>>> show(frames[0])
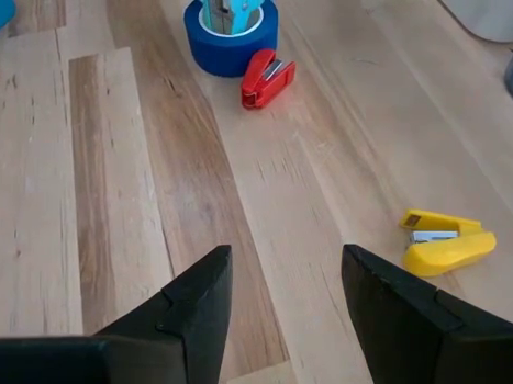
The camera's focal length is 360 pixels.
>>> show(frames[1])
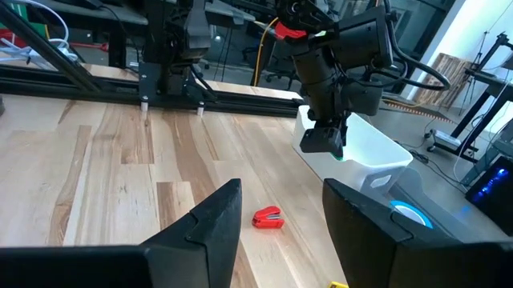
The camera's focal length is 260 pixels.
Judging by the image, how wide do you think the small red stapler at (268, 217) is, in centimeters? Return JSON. {"result_cm": 2.7}
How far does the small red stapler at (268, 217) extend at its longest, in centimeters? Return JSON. {"result_cm": 4.0}
